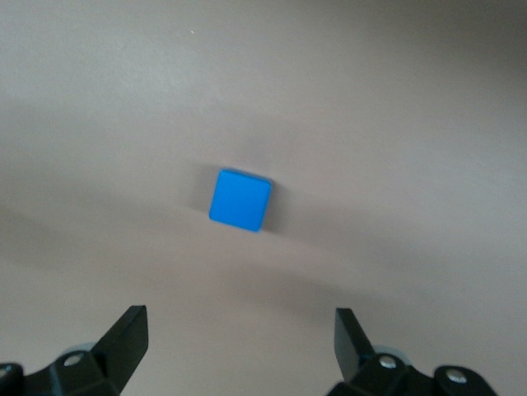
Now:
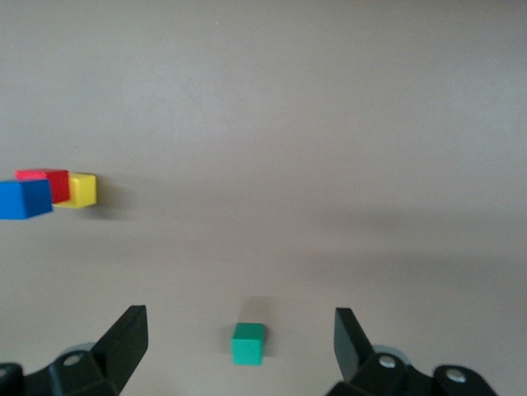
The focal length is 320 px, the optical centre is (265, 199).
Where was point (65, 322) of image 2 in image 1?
out of view
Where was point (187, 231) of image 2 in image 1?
[74, 309]
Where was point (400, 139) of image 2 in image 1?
[403, 270]
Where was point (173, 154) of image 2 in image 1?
[79, 198]
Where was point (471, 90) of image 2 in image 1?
[513, 233]
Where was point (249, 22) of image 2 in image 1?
[239, 45]
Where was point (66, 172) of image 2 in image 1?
out of view
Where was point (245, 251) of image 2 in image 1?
[151, 357]
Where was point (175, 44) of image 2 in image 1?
[123, 41]
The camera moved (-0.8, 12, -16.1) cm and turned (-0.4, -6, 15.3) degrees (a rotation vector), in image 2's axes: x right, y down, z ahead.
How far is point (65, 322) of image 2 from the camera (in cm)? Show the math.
Same point in image 1: out of view, so can't triangulate
Estimated depth: about 61.1 cm
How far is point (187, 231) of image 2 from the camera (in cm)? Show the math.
Same point in image 1: (74, 309)
Lens distortion: small
Corrected for the turn = (74, 309) rotated by (0.4, 6, -15.3) degrees = (150, 341)
Disparity in y = 341 - 231 = 110 px
Pixels from centre = 341 - 199 = 142 px
Depth = (focal length * move down - pixels from centre * move ahead) / disparity = (320 * 12 - 142 * (-16.1)) / 110 = (3840 - (-2286.2)) / 110 = 6126.2 / 110 = 55.7 cm
